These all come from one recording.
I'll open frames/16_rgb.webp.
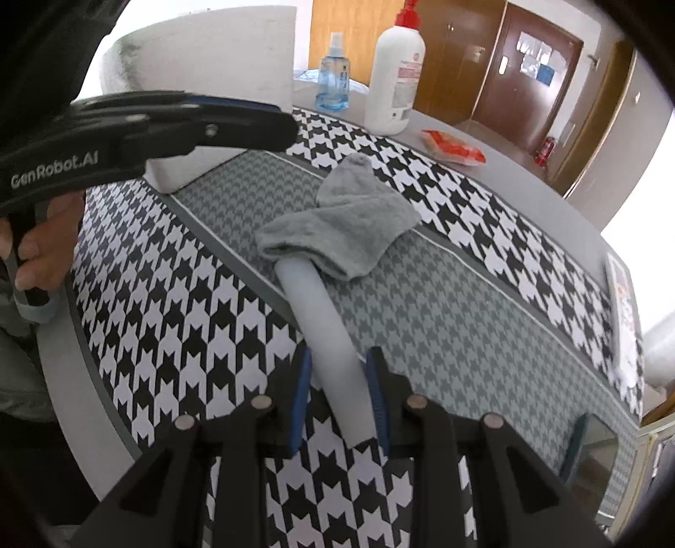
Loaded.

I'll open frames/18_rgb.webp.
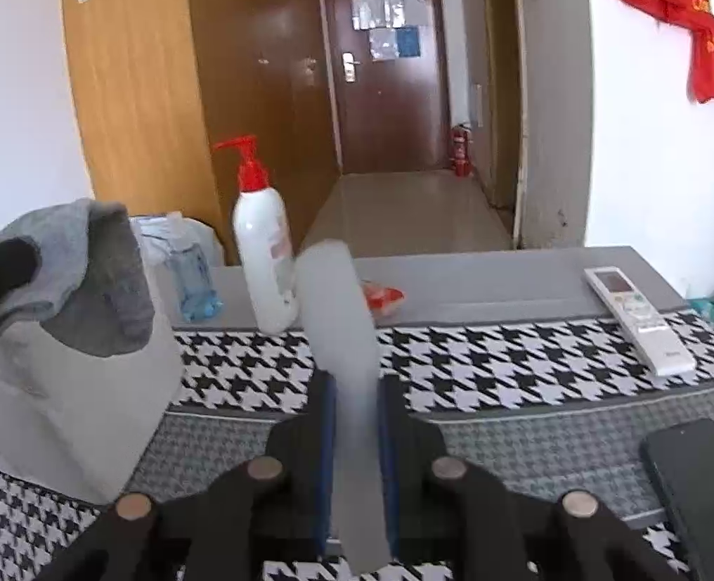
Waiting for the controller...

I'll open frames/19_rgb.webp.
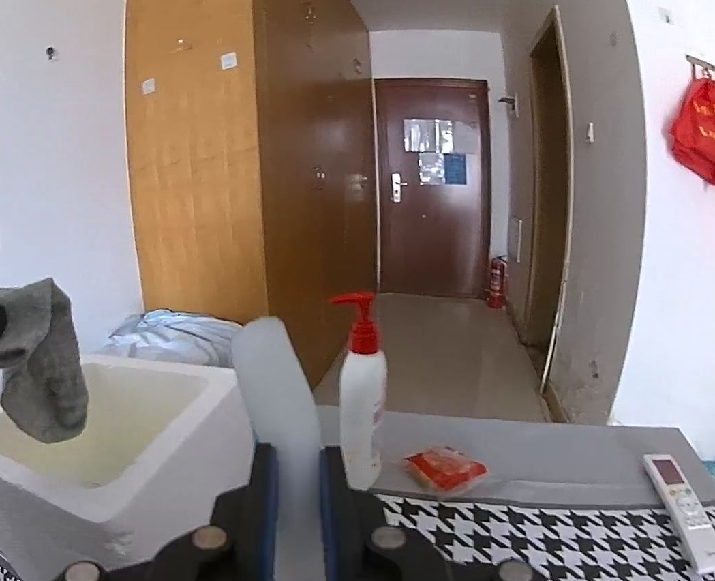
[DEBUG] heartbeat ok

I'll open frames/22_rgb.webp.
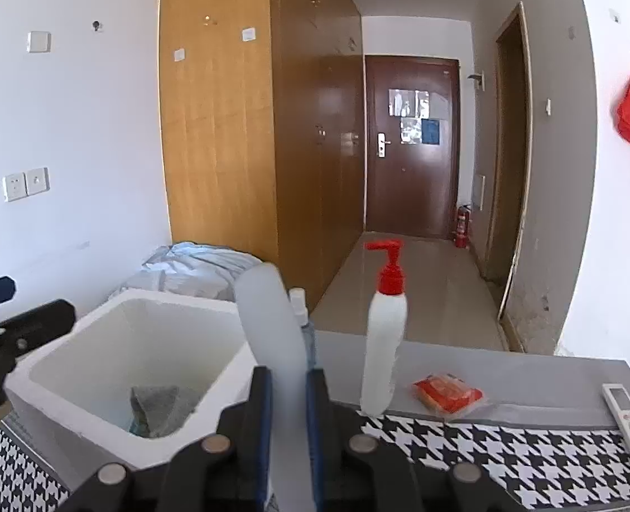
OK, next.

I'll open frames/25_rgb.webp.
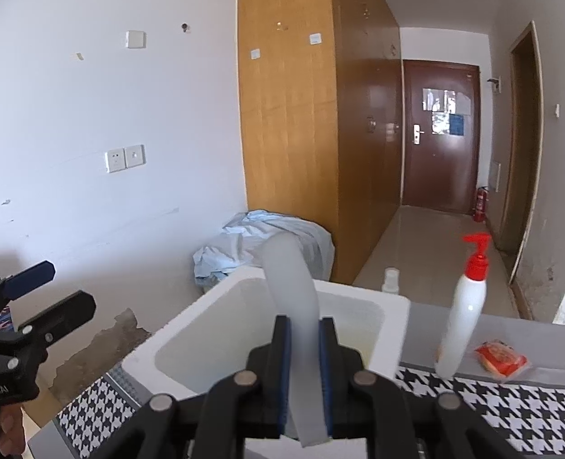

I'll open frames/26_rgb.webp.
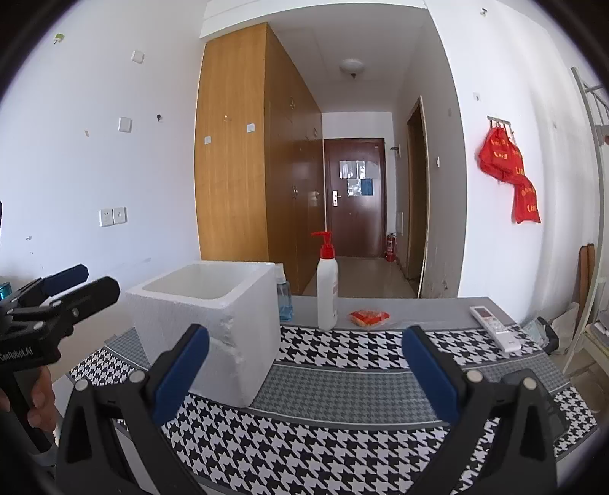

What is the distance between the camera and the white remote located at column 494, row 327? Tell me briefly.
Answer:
It's roughly 35.0 centimetres from the lens.
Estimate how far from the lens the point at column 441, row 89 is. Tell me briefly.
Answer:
Depth: 111.2 centimetres.
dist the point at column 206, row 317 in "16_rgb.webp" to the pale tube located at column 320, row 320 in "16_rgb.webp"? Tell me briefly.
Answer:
Around 6.2 centimetres, point to point.
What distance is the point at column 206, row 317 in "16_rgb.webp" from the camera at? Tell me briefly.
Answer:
Looks like 12.5 centimetres.
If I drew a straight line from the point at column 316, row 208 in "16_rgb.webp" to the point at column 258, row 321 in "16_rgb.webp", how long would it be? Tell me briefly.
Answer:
Roughly 9.2 centimetres.
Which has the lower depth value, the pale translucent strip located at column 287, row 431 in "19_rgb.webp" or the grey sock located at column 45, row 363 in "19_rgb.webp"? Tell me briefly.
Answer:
That would be the pale translucent strip.
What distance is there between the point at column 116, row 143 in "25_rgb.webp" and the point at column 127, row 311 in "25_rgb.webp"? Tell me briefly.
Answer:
Estimated: 70.5 centimetres.
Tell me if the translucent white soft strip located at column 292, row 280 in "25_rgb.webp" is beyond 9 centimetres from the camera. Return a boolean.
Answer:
true
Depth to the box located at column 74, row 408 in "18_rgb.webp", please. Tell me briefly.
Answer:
22.8 centimetres, roughly.
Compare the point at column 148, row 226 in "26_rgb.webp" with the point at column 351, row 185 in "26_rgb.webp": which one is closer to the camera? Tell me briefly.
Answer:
I'd say the point at column 148, row 226 in "26_rgb.webp".
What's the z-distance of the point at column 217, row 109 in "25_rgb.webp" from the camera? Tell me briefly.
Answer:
135.7 centimetres.
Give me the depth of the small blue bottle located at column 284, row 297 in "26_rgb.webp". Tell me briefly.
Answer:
It's about 50.5 centimetres away.
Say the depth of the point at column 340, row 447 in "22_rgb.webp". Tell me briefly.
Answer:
That's 7.7 centimetres.
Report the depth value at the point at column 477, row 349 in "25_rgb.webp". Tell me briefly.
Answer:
I'd estimate 30.8 centimetres.
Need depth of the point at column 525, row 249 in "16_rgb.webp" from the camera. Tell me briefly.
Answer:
About 18.0 centimetres.
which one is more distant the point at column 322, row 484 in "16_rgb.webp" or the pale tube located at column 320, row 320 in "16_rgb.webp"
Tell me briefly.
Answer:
The pale tube located at column 320, row 320 in "16_rgb.webp", by depth.
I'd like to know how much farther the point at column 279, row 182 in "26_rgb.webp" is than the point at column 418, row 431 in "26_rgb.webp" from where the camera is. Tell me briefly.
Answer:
Roughly 151.8 centimetres.
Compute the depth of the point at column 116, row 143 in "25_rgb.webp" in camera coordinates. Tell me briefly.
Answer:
Its depth is about 92.7 centimetres.
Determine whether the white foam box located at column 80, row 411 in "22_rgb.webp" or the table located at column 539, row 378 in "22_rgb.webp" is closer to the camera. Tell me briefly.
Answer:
Pretty sure it's the white foam box.
